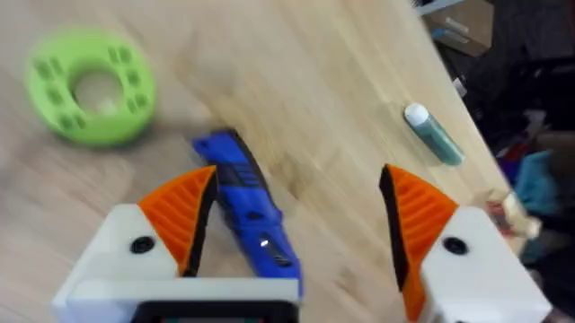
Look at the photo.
gripper opening for the teal marker near (433,135):
34 mm.
the screwdriver near (247,211) vs the teal marker near (433,135) nearer:
The screwdriver.
